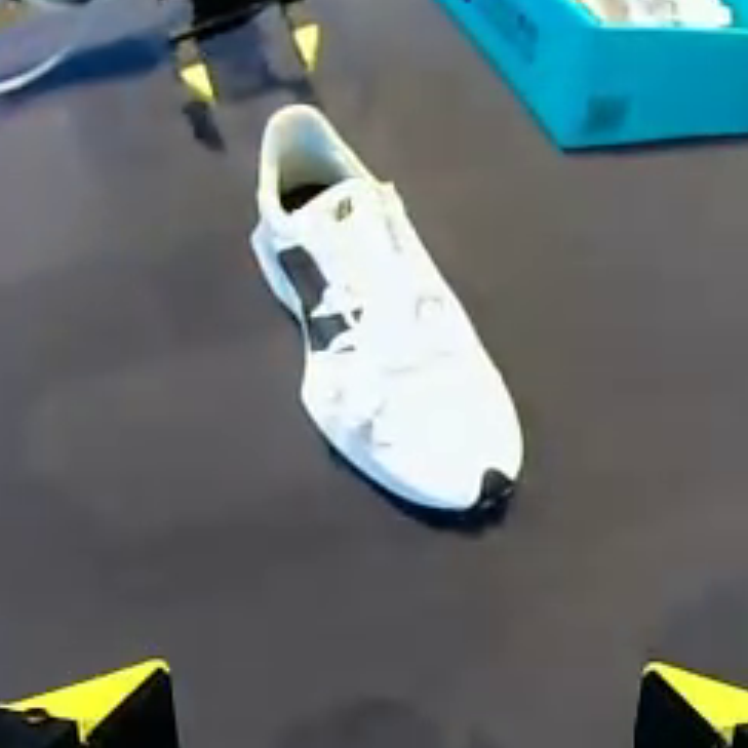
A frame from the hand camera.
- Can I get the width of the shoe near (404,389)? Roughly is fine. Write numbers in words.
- Four inches.
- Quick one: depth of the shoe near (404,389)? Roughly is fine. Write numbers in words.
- Fourteen inches.
